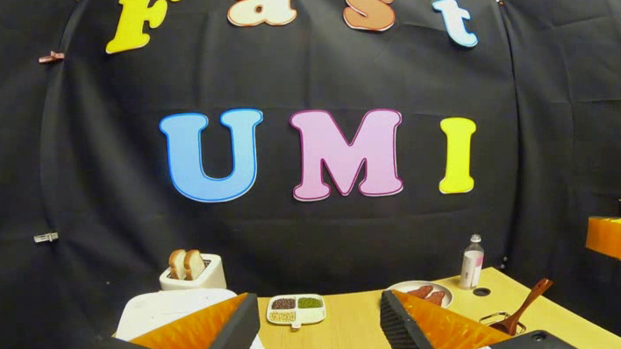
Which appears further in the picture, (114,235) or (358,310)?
(114,235)

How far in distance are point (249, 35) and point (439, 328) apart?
3.126 ft

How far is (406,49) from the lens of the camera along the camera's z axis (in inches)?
31.40

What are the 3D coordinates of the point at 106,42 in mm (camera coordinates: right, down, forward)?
(-762, -551, 724)

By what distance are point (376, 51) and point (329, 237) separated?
2.255 ft

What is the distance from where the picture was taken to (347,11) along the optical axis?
79.2 cm

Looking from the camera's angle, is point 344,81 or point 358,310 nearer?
point 358,310

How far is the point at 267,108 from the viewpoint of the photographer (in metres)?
0.813

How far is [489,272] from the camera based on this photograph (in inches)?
29.53

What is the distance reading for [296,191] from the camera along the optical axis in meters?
0.827

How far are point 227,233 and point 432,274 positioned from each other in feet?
2.272

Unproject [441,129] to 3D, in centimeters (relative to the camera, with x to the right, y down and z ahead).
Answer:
(41.1, -15.9, 80.1)

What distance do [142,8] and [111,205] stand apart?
830 mm

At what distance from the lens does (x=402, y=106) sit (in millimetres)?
808

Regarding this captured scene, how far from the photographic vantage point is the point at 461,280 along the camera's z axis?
0.688 m

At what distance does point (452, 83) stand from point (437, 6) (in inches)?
13.94

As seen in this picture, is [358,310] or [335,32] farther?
[335,32]

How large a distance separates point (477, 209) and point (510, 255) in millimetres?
274

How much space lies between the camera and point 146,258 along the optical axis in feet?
2.573

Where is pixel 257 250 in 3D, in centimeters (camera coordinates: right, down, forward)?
(-16.3, 26.6, 82.5)

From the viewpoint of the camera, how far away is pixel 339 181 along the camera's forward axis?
0.836m
